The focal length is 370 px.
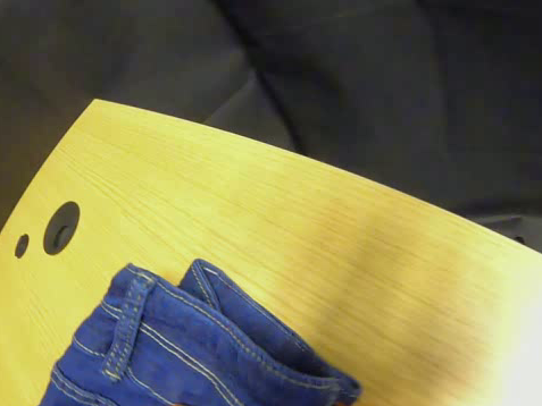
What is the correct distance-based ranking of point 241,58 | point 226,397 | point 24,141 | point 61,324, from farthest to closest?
point 241,58, point 24,141, point 61,324, point 226,397

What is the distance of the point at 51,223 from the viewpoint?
28.4cm

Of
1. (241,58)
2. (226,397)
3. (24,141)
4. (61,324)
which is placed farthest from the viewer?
(241,58)

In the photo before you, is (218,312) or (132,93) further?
(132,93)

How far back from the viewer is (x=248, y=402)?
0.123 m

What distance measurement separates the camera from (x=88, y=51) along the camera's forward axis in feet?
1.109

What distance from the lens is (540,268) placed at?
0.120 m

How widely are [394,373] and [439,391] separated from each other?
0.021 metres

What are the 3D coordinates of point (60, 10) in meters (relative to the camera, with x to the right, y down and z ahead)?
(-0.209, -0.240, 0.281)

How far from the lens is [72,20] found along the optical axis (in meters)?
0.300

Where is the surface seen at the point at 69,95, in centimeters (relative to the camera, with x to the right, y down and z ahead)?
(-22.0, -14.6, 34.8)

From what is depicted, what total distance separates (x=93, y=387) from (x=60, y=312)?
0.322 feet

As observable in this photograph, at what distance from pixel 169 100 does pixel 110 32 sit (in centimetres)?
13.6

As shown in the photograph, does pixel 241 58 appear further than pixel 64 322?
Yes

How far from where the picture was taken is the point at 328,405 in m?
0.114

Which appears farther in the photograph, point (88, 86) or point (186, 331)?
point (88, 86)

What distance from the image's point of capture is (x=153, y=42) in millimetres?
395

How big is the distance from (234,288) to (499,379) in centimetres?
12.8

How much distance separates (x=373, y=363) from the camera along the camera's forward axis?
0.424ft

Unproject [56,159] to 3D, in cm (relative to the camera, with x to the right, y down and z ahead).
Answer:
(-23.2, -6.2, 34.6)

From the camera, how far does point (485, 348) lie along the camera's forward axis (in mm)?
113

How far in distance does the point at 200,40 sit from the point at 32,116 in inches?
9.34

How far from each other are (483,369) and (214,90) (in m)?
0.481
